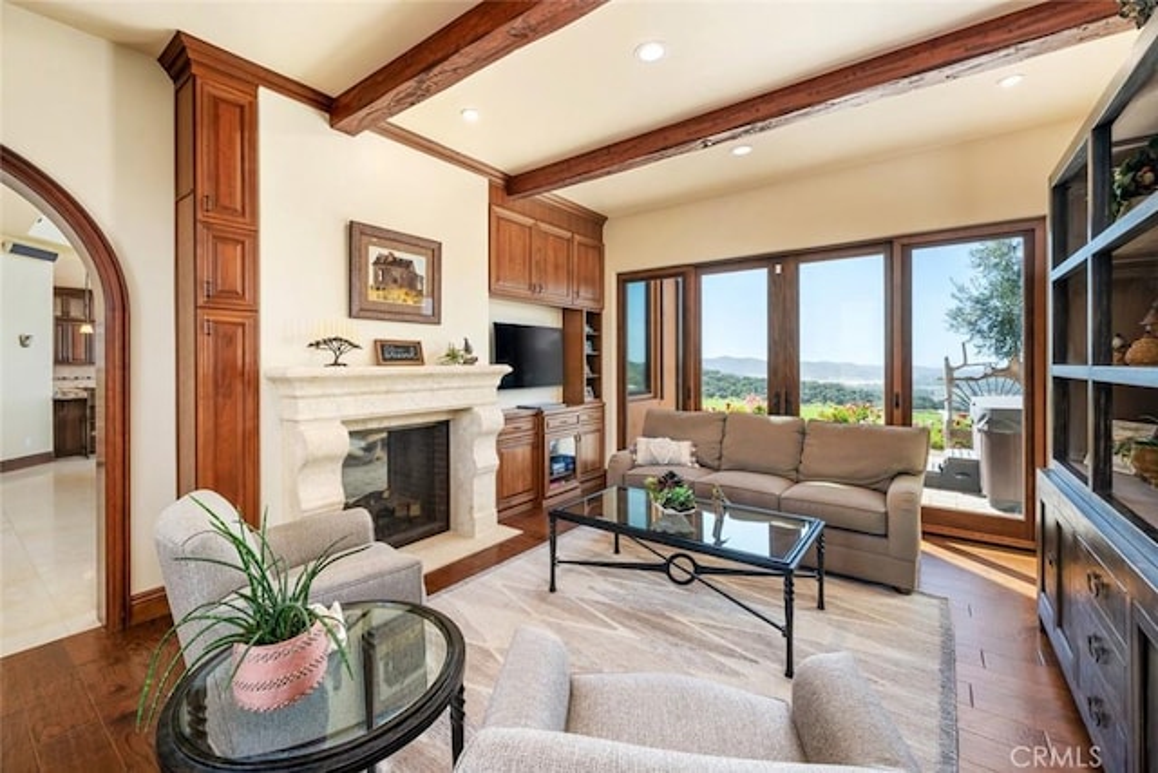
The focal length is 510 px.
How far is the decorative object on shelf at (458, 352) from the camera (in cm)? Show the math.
Endpoints: (439, 357), (478, 357)
Real size ≈ 30.3 cm
Size in pixels = 478 - 439 = 39 px
Distance from the camera = focal length * real size / size in pixels = 510 * 30.3 / 39 = 396.2 cm
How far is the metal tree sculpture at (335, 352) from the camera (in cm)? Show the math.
Endpoints: (307, 346), (360, 346)
Real size ≈ 33.4 cm
Size in pixels = 360 - 307 = 53 px
Distance from the camera = focal length * real size / size in pixels = 510 * 33.4 / 53 = 321.4 cm
